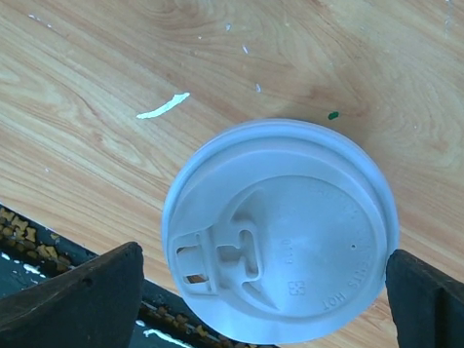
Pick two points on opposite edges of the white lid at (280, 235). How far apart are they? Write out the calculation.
True size ≈ 8.5 cm
Opposite edges: (280, 119), (280, 343)
Size in pixels = 343 - 119 = 224 px
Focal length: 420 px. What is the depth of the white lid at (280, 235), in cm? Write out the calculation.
Distance = focal length × true size / size in pixels = 420 × 8.5 / 224 = 15.9 cm
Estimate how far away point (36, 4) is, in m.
0.220
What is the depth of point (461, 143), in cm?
23.4
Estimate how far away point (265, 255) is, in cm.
15.2
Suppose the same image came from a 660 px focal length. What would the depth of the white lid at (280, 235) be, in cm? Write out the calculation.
Distance = focal length × true size / size in pixels = 660 × 8.5 / 224 = 25.0 cm
